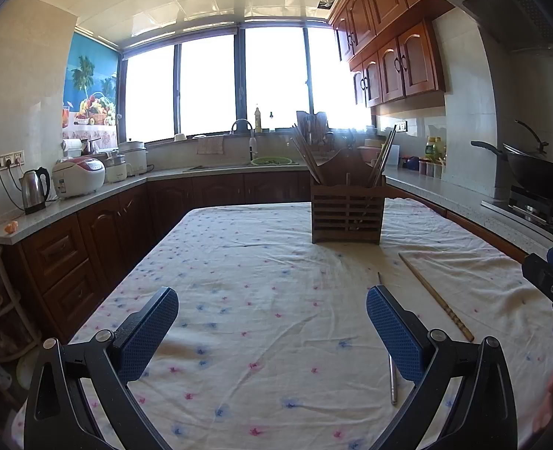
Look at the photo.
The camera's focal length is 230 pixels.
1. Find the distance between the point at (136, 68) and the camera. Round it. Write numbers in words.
one hundred sixty-nine centimetres
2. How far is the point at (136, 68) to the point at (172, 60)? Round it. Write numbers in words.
forty-four centimetres
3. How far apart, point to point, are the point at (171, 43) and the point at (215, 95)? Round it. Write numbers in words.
eighty-five centimetres
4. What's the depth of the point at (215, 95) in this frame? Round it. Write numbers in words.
one hundred ninety-one centimetres
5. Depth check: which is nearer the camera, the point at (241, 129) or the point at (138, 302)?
the point at (138, 302)
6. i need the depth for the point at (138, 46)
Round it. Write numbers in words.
one hundred fifty-six centimetres
